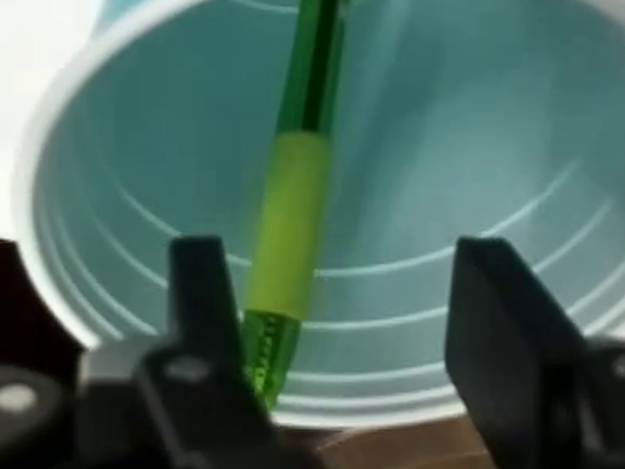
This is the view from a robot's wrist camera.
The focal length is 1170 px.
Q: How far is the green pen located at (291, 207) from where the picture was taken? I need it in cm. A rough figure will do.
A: 20 centimeters
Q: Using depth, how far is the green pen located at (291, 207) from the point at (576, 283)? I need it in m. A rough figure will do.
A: 0.05 meters
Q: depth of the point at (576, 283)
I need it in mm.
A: 200 millimeters
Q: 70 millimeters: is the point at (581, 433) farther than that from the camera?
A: yes
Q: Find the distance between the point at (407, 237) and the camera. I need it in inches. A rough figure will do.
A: 9 inches
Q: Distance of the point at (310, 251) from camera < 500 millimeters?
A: yes
